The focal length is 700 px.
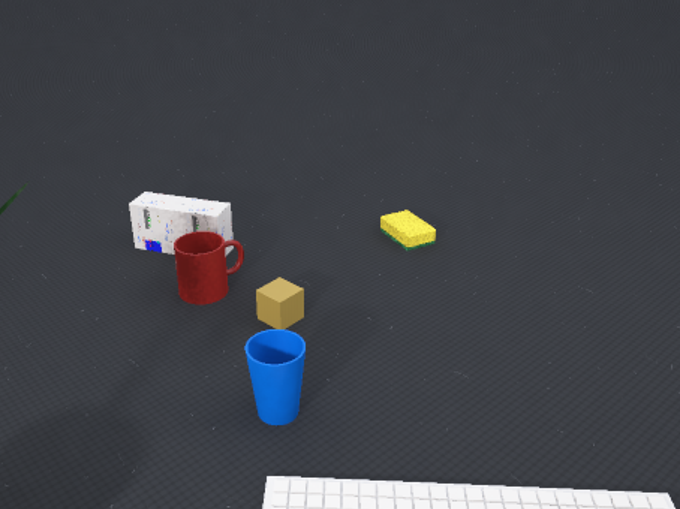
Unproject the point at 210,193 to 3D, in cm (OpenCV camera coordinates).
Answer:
(-28.3, -13.2, 149.9)

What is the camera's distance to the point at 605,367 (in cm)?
99.7

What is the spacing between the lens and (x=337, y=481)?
31.02 inches

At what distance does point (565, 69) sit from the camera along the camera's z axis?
240.7cm

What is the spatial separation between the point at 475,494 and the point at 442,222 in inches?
27.27

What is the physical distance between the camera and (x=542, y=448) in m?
0.86

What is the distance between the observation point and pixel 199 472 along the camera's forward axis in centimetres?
81.1

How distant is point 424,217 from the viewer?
1402mm

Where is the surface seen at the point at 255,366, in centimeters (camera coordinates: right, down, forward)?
(-10.2, 13.3, 83.3)

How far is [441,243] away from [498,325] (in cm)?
26.7

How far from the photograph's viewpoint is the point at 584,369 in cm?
99.3

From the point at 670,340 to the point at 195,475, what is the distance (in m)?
0.70

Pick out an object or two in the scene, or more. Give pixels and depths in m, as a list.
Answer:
- box (175,220): 1.223 m
- mug (205,268): 1.089 m
- block (280,303): 1.034 m

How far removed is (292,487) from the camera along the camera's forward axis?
2.542 ft

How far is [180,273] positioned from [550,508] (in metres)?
0.63
